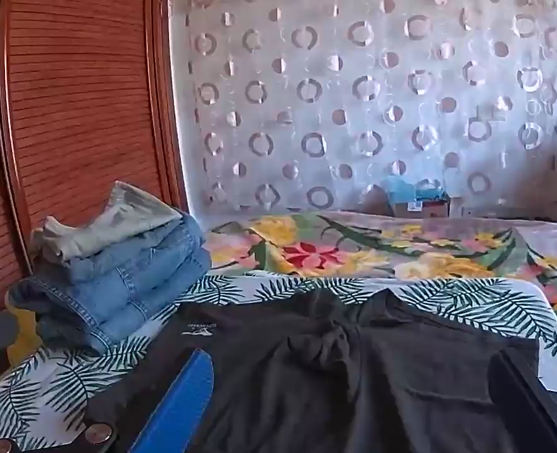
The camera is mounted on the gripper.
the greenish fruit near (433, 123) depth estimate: Not in view.
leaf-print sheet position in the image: (37, 393)
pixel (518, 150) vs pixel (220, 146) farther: Pixel (220, 146).
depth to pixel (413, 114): 1.88 m.
